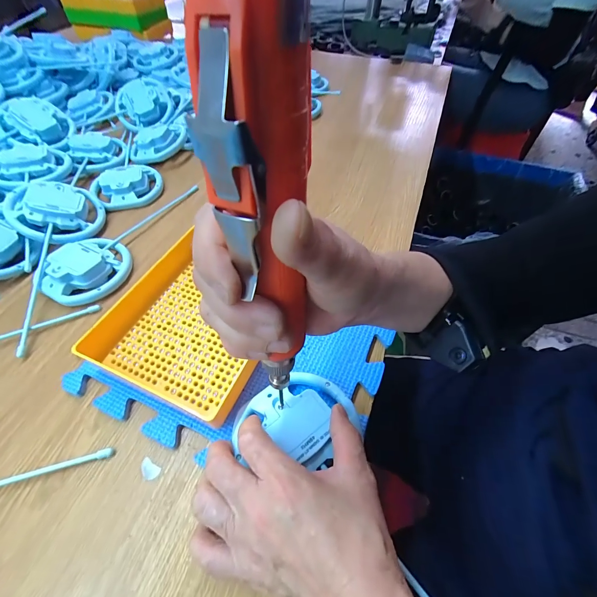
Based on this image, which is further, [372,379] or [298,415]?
[372,379]

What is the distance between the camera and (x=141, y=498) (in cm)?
24.4

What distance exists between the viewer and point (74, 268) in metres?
0.35

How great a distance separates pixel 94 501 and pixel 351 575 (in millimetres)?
205

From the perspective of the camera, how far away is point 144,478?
251 millimetres

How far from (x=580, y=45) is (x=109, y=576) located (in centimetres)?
166.0

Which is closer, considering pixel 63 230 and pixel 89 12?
pixel 63 230

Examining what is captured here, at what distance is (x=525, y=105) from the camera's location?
1178 millimetres

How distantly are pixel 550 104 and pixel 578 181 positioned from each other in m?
0.35

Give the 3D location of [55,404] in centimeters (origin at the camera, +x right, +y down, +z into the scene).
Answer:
(-22.6, 9.8, 28.9)

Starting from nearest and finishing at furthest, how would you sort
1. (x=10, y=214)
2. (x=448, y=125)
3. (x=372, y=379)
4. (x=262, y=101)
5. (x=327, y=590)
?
(x=262, y=101) → (x=327, y=590) → (x=372, y=379) → (x=10, y=214) → (x=448, y=125)

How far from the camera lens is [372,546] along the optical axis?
0.17m

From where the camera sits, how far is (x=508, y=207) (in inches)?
49.95

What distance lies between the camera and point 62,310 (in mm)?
351

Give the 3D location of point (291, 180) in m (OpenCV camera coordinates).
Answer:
(-0.003, -0.042, 0.110)

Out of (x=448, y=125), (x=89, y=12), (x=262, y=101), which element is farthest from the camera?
(x=448, y=125)

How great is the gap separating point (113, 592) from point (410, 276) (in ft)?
0.96

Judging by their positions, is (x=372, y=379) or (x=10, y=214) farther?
(x=10, y=214)

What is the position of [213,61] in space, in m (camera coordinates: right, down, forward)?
(-0.023, -0.063, 0.082)

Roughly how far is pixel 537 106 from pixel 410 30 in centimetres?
60.7

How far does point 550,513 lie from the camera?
22.7 centimetres

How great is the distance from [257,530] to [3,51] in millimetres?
908

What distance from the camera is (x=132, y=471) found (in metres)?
0.26
